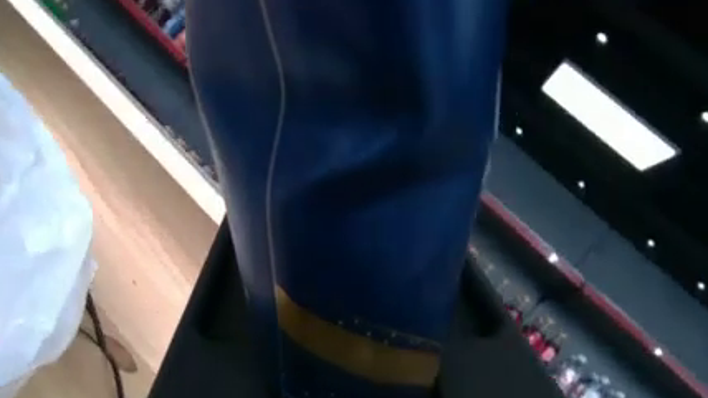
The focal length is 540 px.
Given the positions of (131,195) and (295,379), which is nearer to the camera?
(295,379)

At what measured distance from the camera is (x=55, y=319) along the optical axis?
31.9 cm

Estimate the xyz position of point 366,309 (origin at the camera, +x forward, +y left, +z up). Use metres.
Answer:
(0.061, -0.001, -0.012)

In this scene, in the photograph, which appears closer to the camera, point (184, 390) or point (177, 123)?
point (184, 390)

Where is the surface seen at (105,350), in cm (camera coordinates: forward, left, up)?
(47.8, 23.0, -14.2)

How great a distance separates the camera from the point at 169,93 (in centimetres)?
208.2

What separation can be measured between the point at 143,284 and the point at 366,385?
20.71 inches

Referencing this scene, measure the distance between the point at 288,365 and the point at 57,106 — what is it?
2.051ft

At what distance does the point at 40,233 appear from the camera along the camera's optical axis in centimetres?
36.8

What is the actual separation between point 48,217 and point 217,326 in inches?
14.01

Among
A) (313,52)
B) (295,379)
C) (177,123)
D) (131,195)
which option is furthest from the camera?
(177,123)

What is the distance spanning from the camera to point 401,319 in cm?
6.3

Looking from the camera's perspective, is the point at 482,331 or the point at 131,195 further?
the point at 131,195

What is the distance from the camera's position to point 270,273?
0.061 m

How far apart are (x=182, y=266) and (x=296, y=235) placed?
0.519m

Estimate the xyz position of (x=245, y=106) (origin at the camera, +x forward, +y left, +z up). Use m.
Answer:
(0.053, 0.011, 0.009)

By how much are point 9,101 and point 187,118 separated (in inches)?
69.97

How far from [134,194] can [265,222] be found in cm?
54.9

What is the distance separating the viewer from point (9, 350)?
0.953ft

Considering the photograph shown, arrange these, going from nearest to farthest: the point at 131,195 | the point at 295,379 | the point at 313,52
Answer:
1. the point at 313,52
2. the point at 295,379
3. the point at 131,195

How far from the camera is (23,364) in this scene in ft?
0.931

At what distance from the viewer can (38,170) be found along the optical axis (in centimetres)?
37.7

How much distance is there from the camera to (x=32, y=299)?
0.330m
